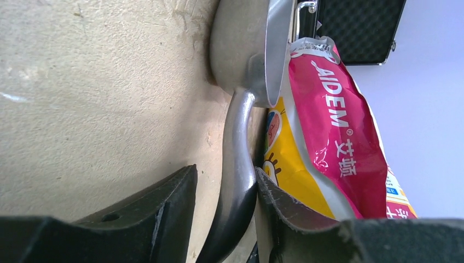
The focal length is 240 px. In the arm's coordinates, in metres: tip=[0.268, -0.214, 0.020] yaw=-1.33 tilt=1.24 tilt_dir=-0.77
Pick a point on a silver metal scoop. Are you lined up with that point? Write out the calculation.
Silver metal scoop: pixel (251, 24)
Spot straight below the gripper: (193, 166)
Error right in the picture ≈ 0.007 m
Error up in the picture ≈ 0.086 m
Picture right, in the arm's axes = (cos(yaw), sin(yaw)) = (cos(-1.33), sin(-1.33)) = (0.238, -0.971)
Picture up, in the arm's axes = (-sin(yaw), cos(yaw)) = (0.971, 0.238)
Move = error right × picture right + error up × picture up = 0.007 × (0.238, -0.971) + 0.086 × (0.971, 0.238) = (0.085, 0.014) m
Goal = tip + move = (0.268, -0.214) + (0.085, 0.014) = (0.353, -0.200) m
Length of the move = √(0.085² + 0.014²) = 0.086 m
Lined up (within 0.02 m)? 0.086 ≥ 0.02, so no
